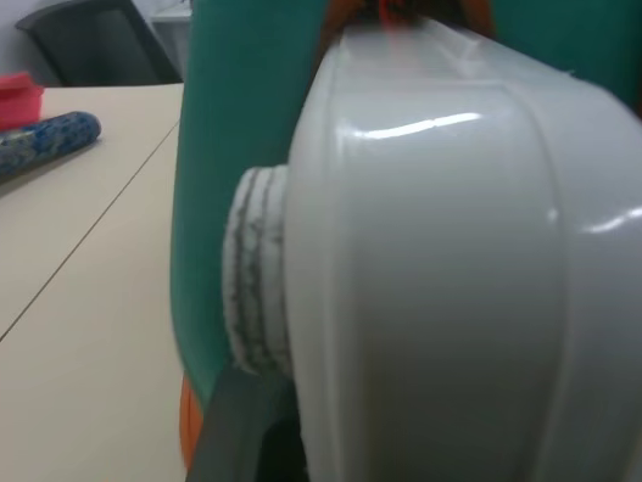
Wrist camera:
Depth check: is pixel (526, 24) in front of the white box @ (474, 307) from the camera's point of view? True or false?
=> false
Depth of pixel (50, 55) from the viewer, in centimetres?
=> The camera is 87.2 centimetres from pixel (50, 55).
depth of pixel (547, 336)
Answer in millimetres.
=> Roughly 49 millimetres from the viewpoint.
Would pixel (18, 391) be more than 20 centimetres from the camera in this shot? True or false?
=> true
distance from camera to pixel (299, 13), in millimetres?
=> 78 millimetres.
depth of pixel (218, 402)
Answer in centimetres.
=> It's roughly 6.9 centimetres from the lens.
